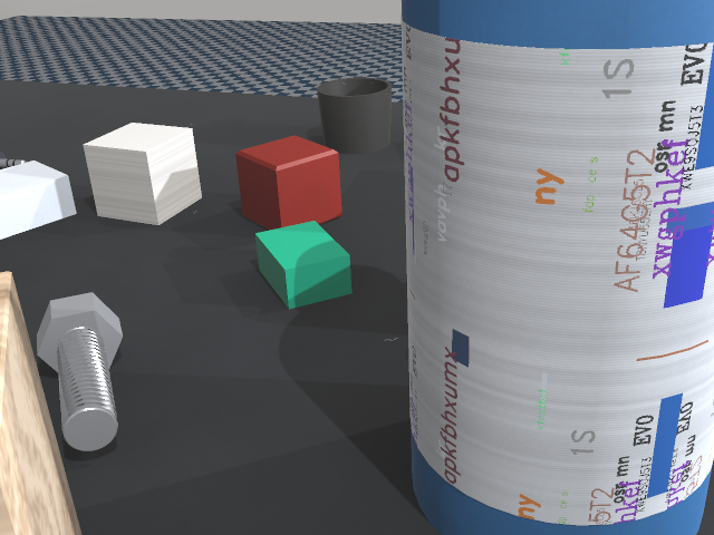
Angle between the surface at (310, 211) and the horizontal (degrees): 90
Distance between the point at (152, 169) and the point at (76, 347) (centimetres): 11.0
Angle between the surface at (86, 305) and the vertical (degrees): 89
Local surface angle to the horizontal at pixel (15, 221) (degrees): 90
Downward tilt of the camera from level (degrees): 27
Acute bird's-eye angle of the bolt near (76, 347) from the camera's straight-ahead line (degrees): 19
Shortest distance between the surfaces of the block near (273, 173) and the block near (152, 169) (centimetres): 2.7
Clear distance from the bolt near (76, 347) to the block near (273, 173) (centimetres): 7.8
